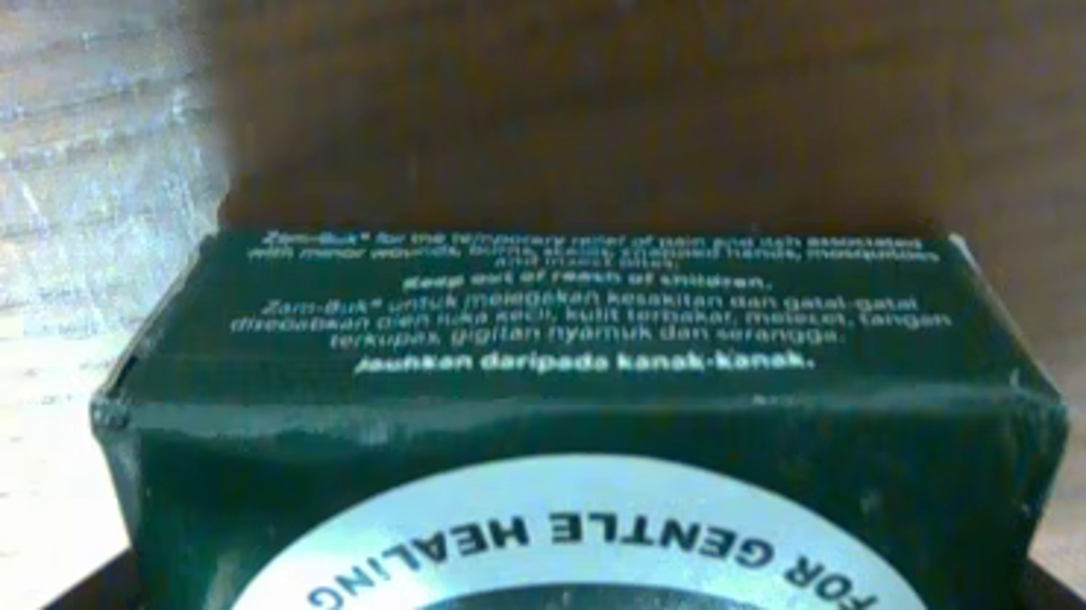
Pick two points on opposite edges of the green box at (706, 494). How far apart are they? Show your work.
Physical size ≈ 5.9 cm
Edges: (118, 494), (1046, 494)
Size in pixels = 1046 − 118 = 928 px
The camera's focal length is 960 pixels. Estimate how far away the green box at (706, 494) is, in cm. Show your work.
Distance from the camera = focal length × physical size ÷ size in pixels = 960 × 5.9 ÷ 928 = 6.1 cm
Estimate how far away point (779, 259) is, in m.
0.07
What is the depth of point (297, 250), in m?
0.08
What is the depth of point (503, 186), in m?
0.08
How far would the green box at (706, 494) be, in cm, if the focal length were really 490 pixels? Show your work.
Distance from the camera = focal length × physical size ÷ size in pixels = 490 × 5.9 ÷ 928 = 3.1 cm
